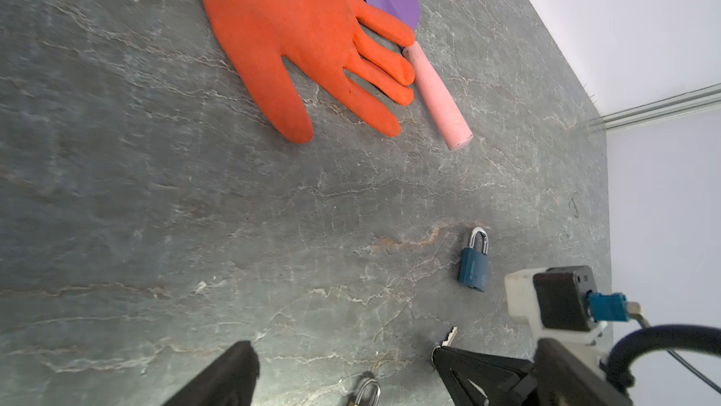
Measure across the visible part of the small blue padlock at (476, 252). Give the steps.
Physical size ~ 6.7 cm
Opposite edges: (471, 287), (481, 228)
Size in pixels = sqrt((481 - 471)**2 + (287 - 228)**2) = 60 px
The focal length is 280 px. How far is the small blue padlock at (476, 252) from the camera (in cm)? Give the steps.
Distance from the camera = focal length * physical size / size in pixels = 280 * 6.7 / 60 = 31.3 cm
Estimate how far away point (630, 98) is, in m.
0.71
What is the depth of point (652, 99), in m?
0.70
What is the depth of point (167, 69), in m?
0.15
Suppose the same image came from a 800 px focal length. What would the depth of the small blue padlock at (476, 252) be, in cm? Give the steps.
Distance from the camera = focal length * physical size / size in pixels = 800 * 6.7 / 60 = 89.3 cm
